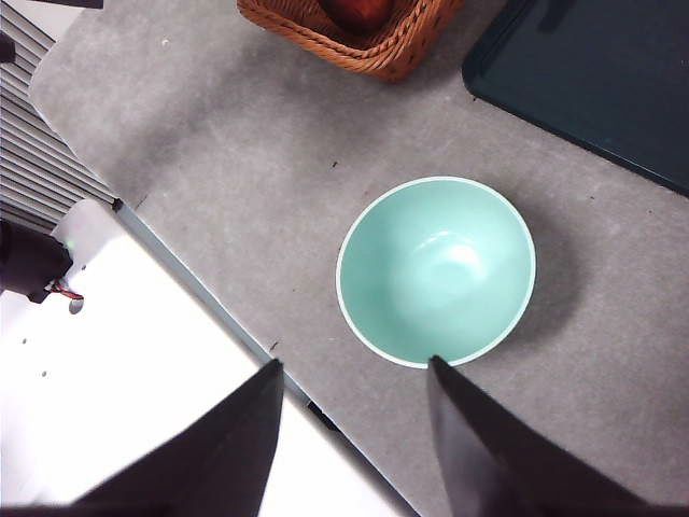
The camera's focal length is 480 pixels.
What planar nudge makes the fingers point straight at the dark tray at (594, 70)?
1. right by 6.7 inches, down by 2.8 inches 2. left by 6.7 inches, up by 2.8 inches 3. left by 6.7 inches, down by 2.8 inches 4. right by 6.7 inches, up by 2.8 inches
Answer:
4
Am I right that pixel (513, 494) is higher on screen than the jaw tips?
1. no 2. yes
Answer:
1
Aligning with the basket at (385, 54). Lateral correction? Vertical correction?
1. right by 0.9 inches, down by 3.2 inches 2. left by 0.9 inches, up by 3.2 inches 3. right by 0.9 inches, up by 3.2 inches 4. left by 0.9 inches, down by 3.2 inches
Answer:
3
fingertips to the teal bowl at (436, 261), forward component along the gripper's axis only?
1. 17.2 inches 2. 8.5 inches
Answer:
2
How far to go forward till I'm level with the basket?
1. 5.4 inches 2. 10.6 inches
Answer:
2
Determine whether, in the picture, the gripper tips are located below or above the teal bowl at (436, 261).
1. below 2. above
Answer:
1
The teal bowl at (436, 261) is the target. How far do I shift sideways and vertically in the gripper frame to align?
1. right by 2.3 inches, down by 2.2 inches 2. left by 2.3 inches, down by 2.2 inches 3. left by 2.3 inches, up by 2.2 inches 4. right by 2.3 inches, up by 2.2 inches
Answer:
1
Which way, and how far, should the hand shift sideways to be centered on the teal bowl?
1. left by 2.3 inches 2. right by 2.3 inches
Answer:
2
